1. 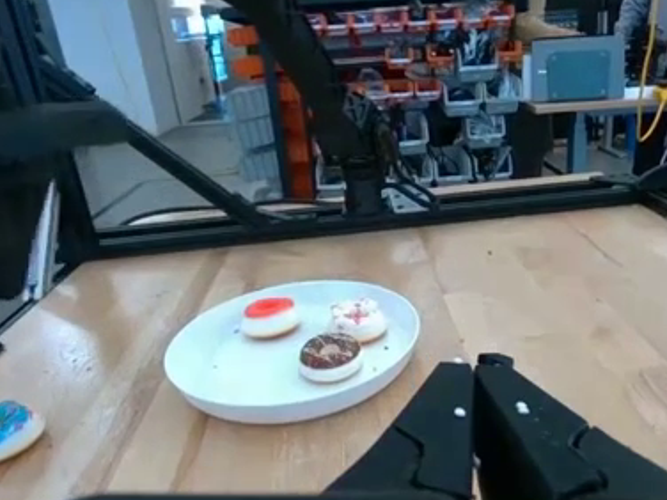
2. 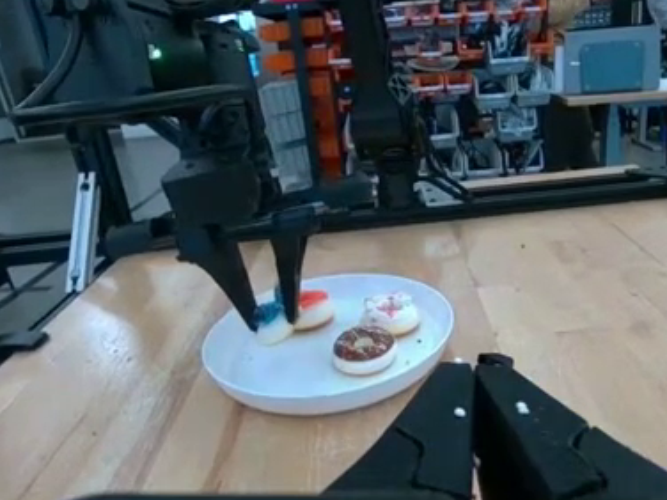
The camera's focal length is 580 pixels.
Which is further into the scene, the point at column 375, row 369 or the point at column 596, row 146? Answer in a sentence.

The point at column 596, row 146 is more distant.

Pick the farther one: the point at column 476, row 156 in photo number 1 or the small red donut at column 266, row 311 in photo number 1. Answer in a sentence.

The point at column 476, row 156 in photo number 1 is farther.

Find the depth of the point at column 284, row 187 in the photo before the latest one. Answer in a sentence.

It's 2.64 m away.

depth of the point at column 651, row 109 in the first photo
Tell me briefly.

2.11 m.

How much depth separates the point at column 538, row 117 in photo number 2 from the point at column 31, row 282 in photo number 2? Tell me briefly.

by 0.74 m

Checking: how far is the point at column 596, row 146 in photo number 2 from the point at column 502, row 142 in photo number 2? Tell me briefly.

About 0.52 m, straight-line.

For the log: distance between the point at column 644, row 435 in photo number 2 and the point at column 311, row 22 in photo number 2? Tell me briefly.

Close to 2.56 m.

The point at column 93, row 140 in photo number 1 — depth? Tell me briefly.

Around 0.31 m.

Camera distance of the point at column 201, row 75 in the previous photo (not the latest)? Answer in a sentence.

The camera is 5.10 m from the point at column 201, row 75 in the previous photo (not the latest).

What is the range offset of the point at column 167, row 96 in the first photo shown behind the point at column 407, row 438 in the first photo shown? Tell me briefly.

Roughly 4.94 m farther from the camera.

